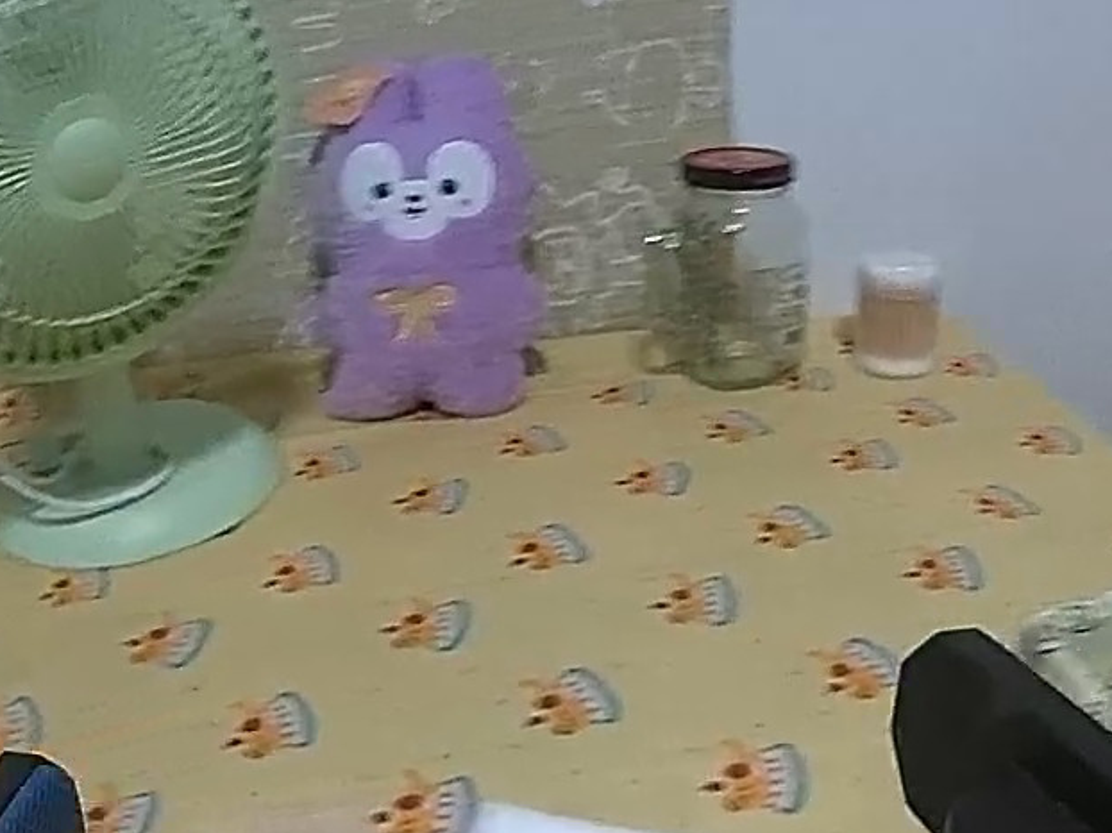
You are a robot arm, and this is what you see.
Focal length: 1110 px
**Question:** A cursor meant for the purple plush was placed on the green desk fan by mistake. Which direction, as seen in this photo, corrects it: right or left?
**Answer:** Right.

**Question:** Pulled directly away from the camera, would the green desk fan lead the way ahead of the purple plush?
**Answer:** No.

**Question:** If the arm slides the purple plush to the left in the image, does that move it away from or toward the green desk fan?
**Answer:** Toward.

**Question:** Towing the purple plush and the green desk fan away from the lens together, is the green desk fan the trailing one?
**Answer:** Yes.

